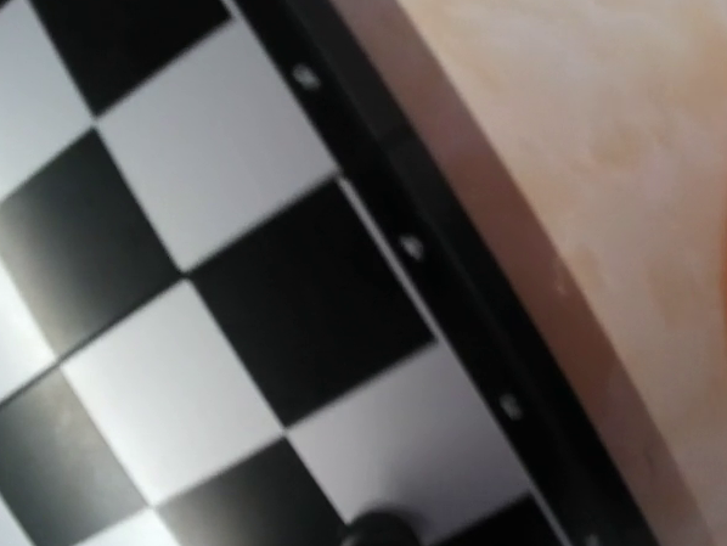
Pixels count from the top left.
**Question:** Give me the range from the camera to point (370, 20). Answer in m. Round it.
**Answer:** About 0.11 m from the camera.

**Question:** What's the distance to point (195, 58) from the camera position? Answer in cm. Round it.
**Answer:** 10 cm.

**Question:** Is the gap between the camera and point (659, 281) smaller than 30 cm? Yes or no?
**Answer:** Yes

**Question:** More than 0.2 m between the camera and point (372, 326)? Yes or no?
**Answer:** No

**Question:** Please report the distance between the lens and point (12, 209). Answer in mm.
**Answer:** The camera is 108 mm from point (12, 209).

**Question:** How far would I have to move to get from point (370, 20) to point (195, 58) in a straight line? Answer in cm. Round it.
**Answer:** 3 cm

